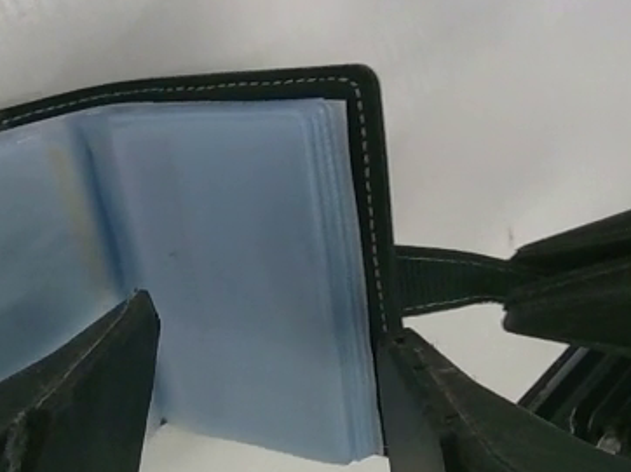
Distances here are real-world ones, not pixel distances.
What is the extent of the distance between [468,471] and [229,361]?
0.106m

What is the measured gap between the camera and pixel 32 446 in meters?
0.082

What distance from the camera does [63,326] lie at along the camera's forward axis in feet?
0.554

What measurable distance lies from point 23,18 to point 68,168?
0.124 feet

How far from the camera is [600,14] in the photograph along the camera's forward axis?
32.4 cm

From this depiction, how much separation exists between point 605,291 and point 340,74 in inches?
2.69

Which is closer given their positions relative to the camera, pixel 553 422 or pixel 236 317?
pixel 236 317

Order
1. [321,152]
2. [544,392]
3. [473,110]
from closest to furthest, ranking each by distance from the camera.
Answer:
[321,152]
[473,110]
[544,392]

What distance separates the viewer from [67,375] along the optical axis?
4.21 inches

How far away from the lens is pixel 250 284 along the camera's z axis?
16.2 cm

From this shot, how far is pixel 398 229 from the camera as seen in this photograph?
261 mm

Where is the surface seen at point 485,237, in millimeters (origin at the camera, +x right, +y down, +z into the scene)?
(73, 1, 297)

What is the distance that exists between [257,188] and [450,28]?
14.3cm

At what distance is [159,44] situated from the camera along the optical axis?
0.613ft

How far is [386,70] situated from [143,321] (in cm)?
14.0

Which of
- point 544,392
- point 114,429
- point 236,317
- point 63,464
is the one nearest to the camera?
point 63,464

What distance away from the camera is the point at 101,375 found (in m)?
0.110

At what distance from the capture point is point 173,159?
0.157 meters

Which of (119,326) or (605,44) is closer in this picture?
(119,326)

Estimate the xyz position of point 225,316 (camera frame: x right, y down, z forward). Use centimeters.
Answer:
(-2.2, 2.0, 16.9)

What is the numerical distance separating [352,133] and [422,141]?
0.123 metres

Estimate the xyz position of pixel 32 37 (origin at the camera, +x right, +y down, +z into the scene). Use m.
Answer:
(-0.069, -0.048, 0.166)
